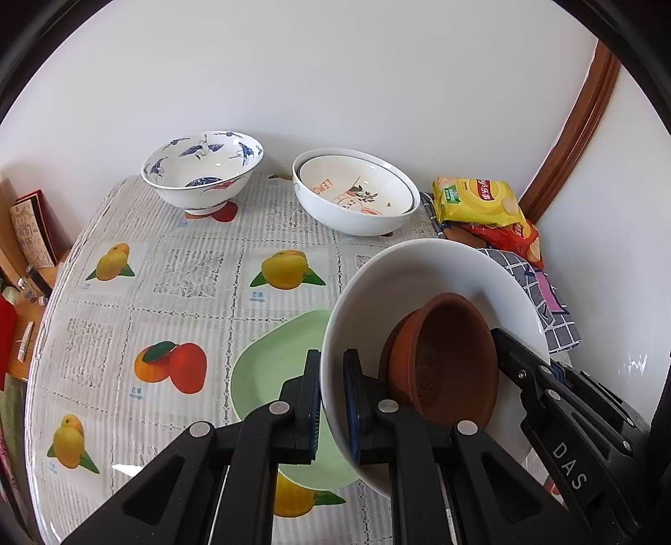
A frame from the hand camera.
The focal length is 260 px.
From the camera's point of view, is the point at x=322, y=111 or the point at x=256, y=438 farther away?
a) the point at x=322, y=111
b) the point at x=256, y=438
a)
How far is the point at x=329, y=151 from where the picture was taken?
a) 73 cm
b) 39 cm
b)
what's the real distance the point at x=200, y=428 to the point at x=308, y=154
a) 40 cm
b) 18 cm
a)
